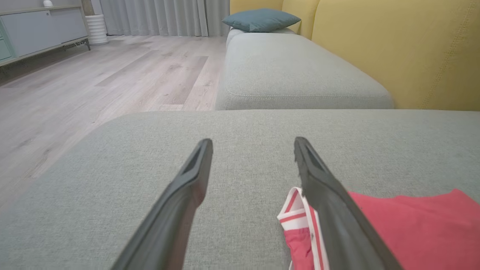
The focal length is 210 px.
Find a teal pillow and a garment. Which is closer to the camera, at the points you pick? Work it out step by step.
Teal pillow: at (261, 19), depth ≈ 155.8 cm
Garment: at (426, 231), depth ≈ 15.8 cm
Depths: 15.8 < 155.8
Closer to the camera: garment
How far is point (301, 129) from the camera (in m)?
0.368
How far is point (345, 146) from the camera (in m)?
0.318
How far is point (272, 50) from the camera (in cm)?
95.4
